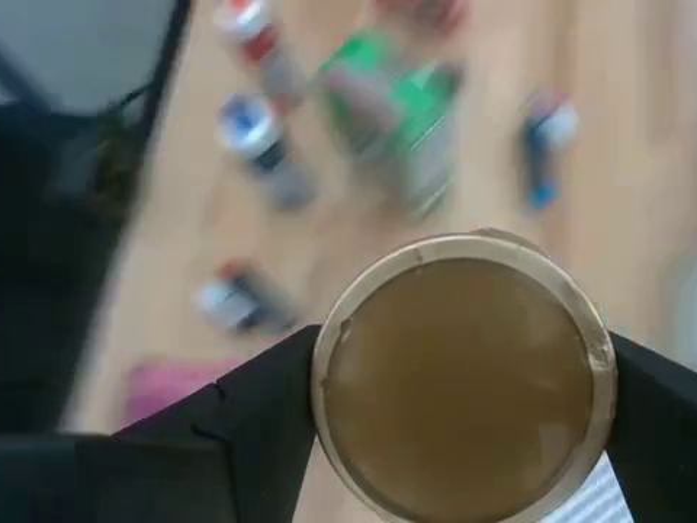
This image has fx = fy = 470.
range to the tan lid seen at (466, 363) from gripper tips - 1.7 centimetres.
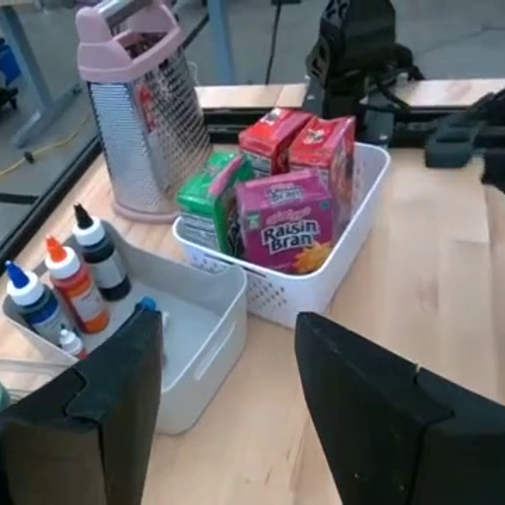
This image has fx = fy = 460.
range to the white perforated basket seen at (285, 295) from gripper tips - 28.3 centimetres.
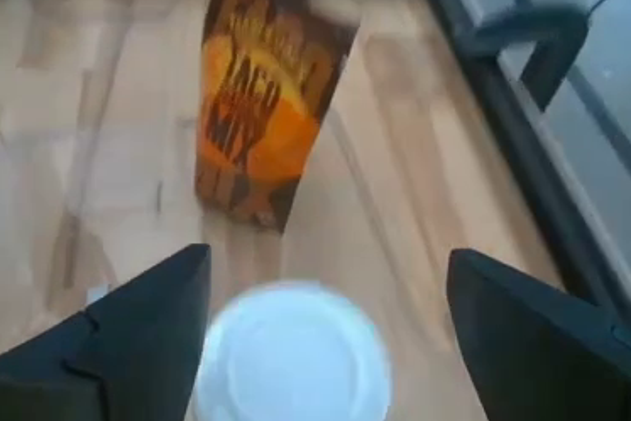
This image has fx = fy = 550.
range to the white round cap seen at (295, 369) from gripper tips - 3.3 centimetres.
